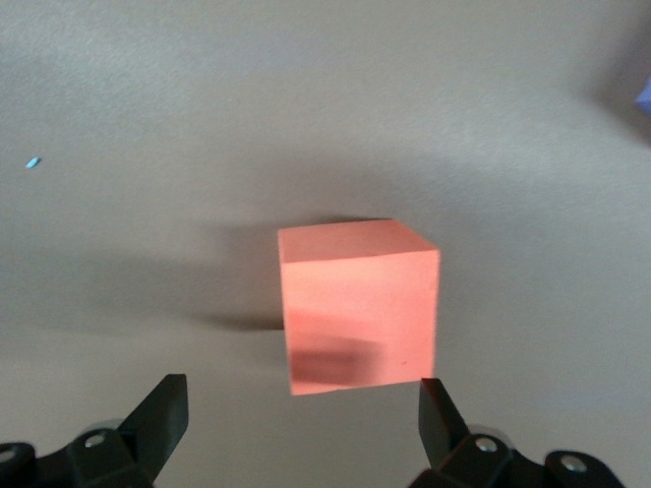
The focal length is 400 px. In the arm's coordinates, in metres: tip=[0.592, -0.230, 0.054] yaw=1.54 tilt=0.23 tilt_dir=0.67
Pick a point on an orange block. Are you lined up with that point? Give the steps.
Orange block: at (359, 306)
Where the gripper would land: (303, 393)
Offset right in the picture ≈ 0.024 m
Offset up in the picture ≈ 0.038 m
Picture right, in the arm's axes = (cos(yaw), sin(yaw)) = (cos(1.54), sin(1.54)) = (0.031, 1.000)
Picture up, in the arm's axes = (-sin(yaw), cos(yaw)) = (-1.000, 0.031)
Move = offset right × picture right + offset up × picture up = 0.024 × (0.031, 1.000) + 0.038 × (-1.000, 0.031) = (-0.037, 0.025) m
Goal = tip + move = (0.592, -0.230) + (-0.037, 0.025) = (0.555, -0.205) m
Length of the move = √((-0.037)² + 0.025²) = 0.045 m
Lined up (within 0.02 m)? 0.045 ≥ 0.02, so no
